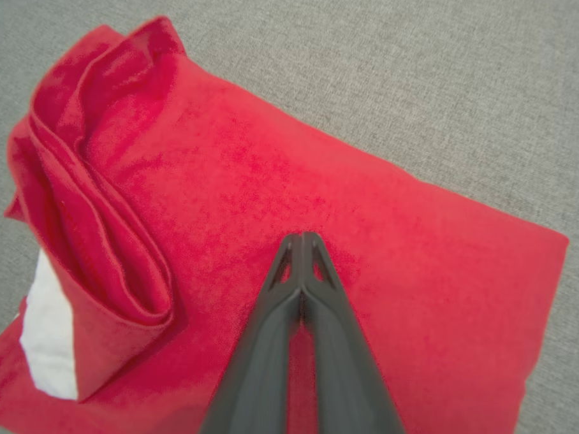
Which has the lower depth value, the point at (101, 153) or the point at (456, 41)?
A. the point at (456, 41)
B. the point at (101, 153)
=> B
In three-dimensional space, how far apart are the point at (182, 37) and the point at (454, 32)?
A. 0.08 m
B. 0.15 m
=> B
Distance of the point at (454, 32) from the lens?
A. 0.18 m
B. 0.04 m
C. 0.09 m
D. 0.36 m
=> A
